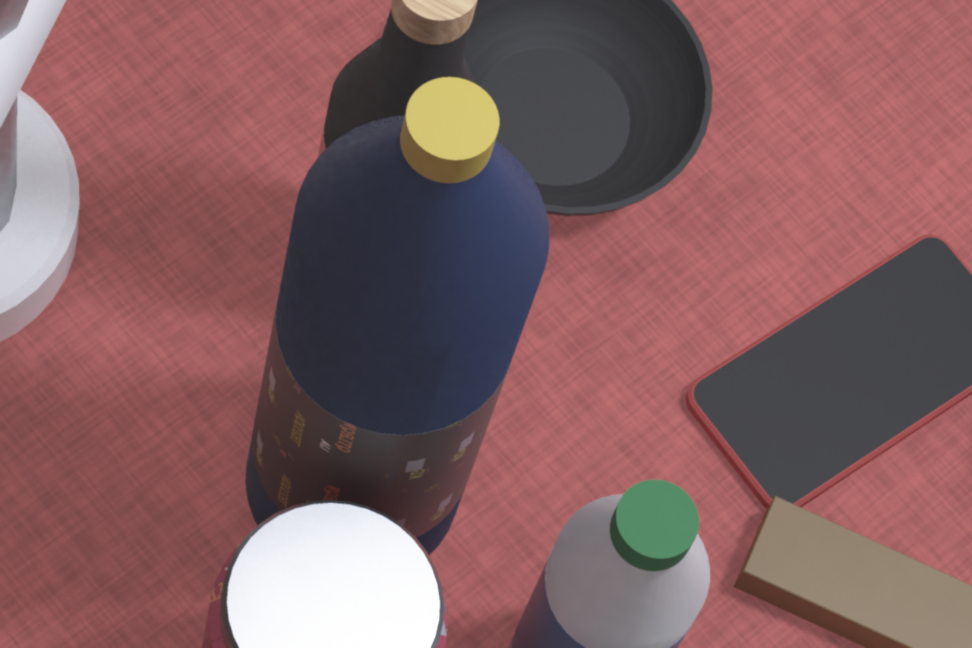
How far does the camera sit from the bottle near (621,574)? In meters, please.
1.10
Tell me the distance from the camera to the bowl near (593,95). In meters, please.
1.35
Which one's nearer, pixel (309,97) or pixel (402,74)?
pixel (402,74)
